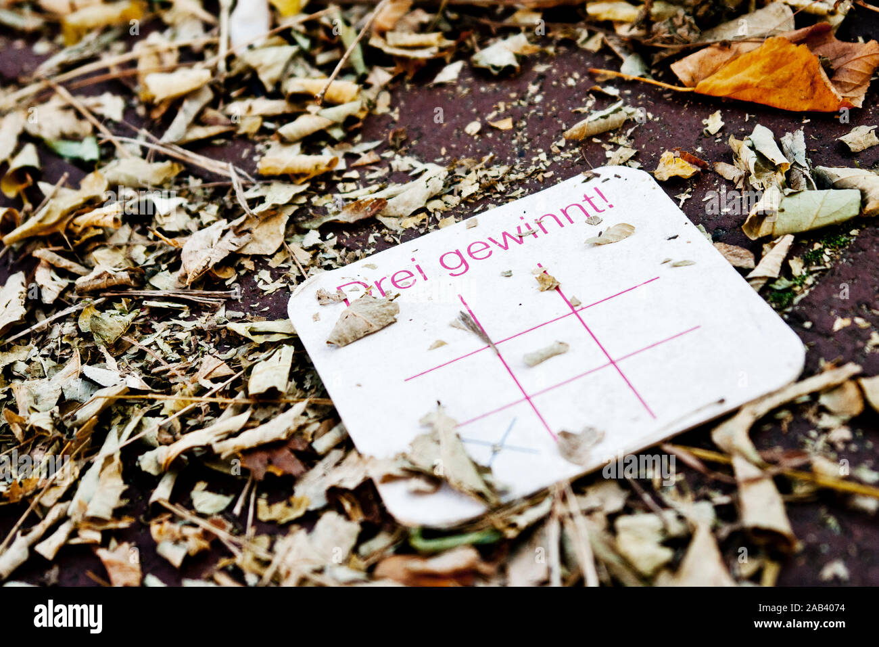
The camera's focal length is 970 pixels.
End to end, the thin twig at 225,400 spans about 0.053 metres.
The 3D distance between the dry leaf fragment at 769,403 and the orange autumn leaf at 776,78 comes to 0.093 metres.
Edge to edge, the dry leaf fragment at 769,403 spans 0.013 metres.
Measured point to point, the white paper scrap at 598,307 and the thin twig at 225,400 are 0.086 metres apart.
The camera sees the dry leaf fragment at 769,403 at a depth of 0.196 metres.
